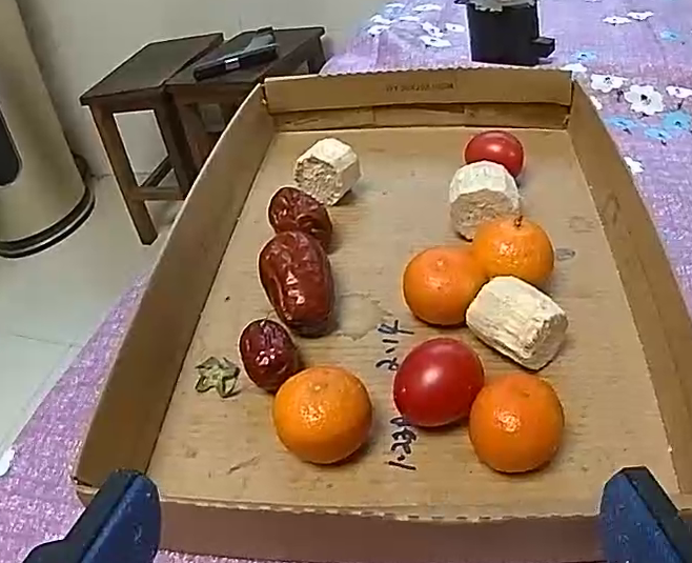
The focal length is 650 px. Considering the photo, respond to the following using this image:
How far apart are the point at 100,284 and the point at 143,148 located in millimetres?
406

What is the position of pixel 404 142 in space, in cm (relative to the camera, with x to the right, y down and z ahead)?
(3.6, -8.6, 39.7)

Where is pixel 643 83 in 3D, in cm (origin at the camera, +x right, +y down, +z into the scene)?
(21.8, -14.8, 43.0)

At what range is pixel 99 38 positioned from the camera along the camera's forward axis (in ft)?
5.946

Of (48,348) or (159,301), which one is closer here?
(159,301)

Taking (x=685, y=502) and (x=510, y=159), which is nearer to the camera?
(x=685, y=502)

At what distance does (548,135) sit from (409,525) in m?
0.296

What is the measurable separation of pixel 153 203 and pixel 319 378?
5.859 feet

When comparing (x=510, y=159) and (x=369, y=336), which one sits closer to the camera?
(x=369, y=336)

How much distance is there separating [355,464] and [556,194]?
0.195 meters

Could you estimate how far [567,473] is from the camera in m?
0.208

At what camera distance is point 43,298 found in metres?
1.697

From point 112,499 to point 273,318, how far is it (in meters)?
0.188

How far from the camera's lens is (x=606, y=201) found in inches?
12.26

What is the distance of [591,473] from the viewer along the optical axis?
0.206 meters

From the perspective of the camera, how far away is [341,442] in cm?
21.0

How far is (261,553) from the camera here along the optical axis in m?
0.193

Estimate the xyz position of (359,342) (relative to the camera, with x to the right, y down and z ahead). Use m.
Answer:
(0.005, 0.025, 0.265)

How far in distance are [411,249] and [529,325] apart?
9.2 cm

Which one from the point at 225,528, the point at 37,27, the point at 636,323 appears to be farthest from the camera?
the point at 37,27

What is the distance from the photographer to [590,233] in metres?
0.308

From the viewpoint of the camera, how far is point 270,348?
0.244m

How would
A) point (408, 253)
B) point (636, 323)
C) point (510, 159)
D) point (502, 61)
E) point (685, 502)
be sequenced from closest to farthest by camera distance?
point (685, 502) → point (636, 323) → point (408, 253) → point (510, 159) → point (502, 61)
